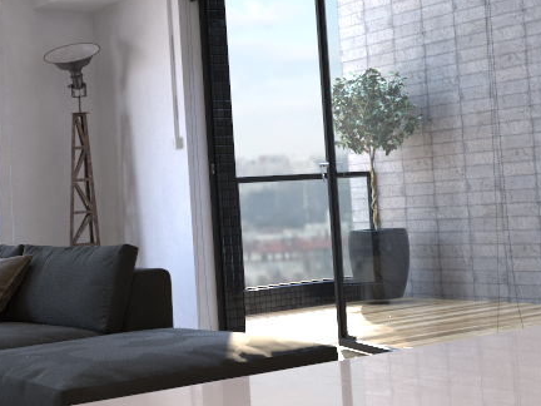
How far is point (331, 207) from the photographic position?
6343 mm

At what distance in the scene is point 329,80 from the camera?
6.29 metres

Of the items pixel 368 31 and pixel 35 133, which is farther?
pixel 35 133

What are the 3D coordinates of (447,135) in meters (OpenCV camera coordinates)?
(0.80, -0.31, 5.07)

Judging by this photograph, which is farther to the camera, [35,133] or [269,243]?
[269,243]

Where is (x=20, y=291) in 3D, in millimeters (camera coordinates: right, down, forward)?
(-1111, 392, 4912)

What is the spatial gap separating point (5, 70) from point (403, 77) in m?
2.40

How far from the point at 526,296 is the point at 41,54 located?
335 centimetres

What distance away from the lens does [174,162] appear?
606 cm

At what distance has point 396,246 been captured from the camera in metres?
5.64

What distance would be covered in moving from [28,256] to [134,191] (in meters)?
1.60

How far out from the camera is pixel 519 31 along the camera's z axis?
447cm

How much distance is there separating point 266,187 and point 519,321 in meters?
4.41

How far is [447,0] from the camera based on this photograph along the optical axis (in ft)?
16.3

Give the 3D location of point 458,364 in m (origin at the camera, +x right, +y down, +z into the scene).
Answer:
(0.12, 0.10, 0.73)

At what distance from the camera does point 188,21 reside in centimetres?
599

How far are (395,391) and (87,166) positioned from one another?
5951 mm

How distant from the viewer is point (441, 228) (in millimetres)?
5185

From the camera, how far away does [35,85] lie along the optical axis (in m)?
6.50

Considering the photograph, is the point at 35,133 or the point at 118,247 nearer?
the point at 118,247

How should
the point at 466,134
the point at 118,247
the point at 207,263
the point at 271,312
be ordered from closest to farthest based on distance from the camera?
the point at 118,247
the point at 466,134
the point at 207,263
the point at 271,312

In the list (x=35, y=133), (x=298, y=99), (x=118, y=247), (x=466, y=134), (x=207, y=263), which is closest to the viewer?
(x=118, y=247)

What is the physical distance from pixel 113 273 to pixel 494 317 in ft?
5.40
